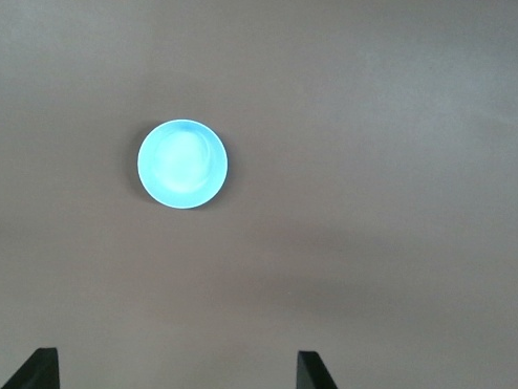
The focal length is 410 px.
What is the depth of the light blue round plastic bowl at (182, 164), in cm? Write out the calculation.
Actual size ~ 12.1 cm
Edge pixels: (137, 164), (227, 164)
Apparent size = 227 - 137 = 90 px
Distance = focal length * actual size / apparent size = 410 * 12.1 / 90 = 55.1 cm
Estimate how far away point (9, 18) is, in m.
0.529
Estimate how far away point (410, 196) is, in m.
0.608
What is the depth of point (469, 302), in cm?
65.6
